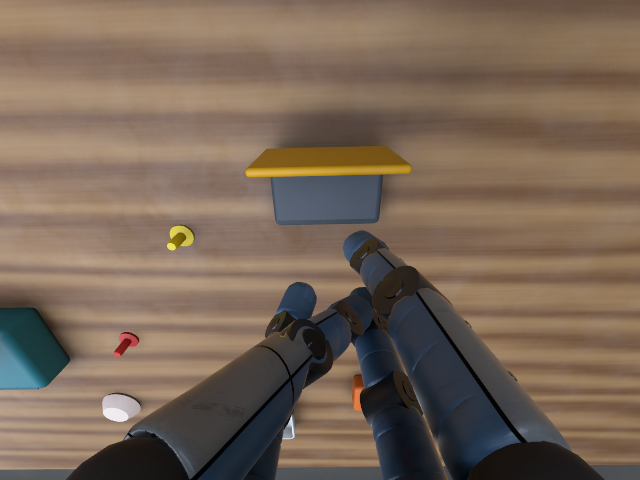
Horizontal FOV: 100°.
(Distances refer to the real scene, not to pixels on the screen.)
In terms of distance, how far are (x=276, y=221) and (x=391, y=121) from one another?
5.29 inches

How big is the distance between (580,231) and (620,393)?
1.074ft

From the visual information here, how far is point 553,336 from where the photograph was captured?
13.77 inches

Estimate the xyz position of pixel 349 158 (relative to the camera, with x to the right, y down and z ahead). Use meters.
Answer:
(0.019, -0.053, 0.177)

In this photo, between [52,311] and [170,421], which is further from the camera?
[52,311]

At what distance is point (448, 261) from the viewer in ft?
0.971

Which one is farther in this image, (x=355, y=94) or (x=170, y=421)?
(x=355, y=94)

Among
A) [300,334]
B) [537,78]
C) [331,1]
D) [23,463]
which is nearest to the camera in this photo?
[300,334]

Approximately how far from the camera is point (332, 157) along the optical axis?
181 millimetres

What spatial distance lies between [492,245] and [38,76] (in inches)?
17.12

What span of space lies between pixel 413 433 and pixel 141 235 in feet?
0.979

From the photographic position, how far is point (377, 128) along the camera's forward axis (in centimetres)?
23.2

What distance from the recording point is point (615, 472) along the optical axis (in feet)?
5.409

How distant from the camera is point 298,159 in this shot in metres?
0.178

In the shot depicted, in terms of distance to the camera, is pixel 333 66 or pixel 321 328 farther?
pixel 333 66

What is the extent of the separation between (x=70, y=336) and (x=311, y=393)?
33.5 cm

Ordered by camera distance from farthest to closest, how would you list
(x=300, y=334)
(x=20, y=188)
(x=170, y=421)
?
(x=20, y=188) → (x=300, y=334) → (x=170, y=421)

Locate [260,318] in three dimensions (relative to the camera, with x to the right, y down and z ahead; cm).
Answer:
(-7.4, 9.8, 33.6)

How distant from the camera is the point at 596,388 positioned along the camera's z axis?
0.400 metres

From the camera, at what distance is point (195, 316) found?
0.335 meters

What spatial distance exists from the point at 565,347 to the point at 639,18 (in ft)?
1.173

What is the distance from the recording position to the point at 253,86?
0.218 meters

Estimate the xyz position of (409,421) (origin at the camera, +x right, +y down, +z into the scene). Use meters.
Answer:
(0.031, 0.062, 0.093)
